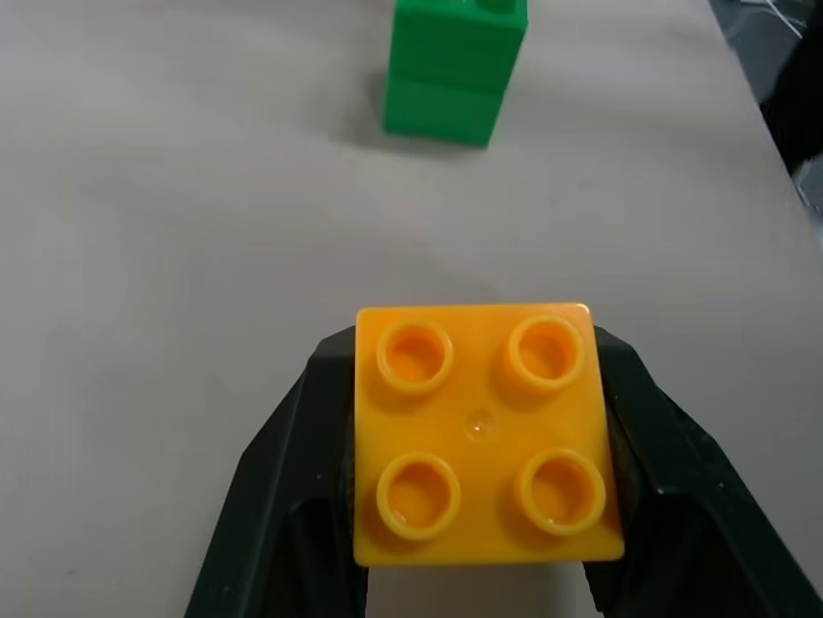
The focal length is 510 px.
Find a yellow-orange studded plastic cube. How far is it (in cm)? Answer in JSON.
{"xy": [484, 457], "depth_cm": 6.6}
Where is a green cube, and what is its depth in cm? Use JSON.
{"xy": [455, 48], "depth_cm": 11.9}
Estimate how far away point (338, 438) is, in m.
0.07
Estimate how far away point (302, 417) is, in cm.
6.8
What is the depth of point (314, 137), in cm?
13.9
